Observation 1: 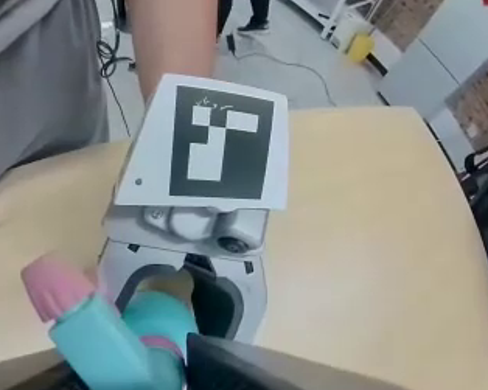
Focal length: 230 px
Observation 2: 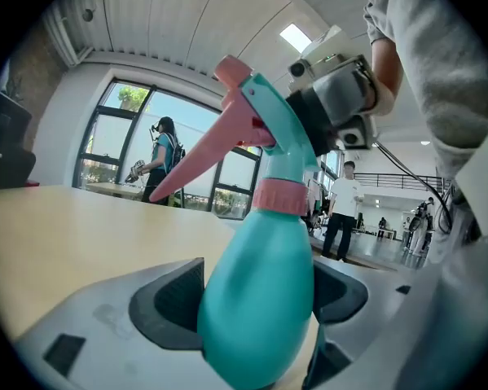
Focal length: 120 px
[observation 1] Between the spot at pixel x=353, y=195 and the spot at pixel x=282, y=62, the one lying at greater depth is the spot at pixel x=282, y=62.
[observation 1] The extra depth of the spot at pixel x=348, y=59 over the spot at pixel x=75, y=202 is 224.6cm.
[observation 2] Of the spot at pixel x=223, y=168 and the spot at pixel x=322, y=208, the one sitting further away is the spot at pixel x=322, y=208.
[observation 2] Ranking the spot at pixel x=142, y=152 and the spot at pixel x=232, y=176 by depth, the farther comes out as the spot at pixel x=232, y=176.
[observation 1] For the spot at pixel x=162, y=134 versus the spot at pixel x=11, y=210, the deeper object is the spot at pixel x=11, y=210.
